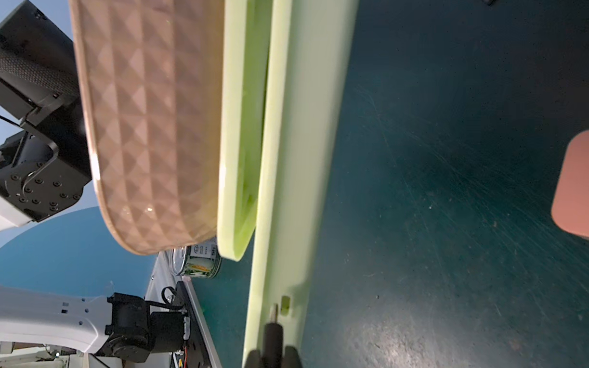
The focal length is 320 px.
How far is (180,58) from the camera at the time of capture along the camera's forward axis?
0.263ft

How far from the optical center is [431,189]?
26.2cm

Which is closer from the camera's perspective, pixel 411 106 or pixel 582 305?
pixel 582 305

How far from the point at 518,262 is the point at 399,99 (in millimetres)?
154

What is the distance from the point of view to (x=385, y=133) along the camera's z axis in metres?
0.307

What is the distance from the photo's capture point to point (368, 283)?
0.948ft

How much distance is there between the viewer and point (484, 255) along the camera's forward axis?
0.224 meters

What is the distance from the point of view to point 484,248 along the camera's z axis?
0.226m

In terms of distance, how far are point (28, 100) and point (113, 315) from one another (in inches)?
14.57

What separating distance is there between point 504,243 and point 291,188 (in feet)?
0.617

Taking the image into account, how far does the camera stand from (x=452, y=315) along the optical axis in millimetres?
232

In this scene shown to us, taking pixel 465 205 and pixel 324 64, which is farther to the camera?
pixel 465 205

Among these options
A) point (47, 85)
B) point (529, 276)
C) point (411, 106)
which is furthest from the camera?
point (411, 106)

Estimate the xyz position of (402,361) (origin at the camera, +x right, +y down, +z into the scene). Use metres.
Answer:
(0.081, 0.125, 0.252)

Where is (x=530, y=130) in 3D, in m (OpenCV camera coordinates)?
(0.146, -0.031, 0.219)

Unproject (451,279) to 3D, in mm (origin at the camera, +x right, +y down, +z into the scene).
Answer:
(108, 63, 237)

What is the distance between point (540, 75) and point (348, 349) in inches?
9.39

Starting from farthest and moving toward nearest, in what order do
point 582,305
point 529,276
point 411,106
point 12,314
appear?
point 12,314
point 411,106
point 529,276
point 582,305

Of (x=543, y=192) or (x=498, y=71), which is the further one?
(x=498, y=71)

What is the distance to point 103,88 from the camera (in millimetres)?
79

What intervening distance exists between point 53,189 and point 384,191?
0.982 ft

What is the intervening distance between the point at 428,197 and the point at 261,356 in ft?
0.686

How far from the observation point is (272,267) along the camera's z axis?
93 mm
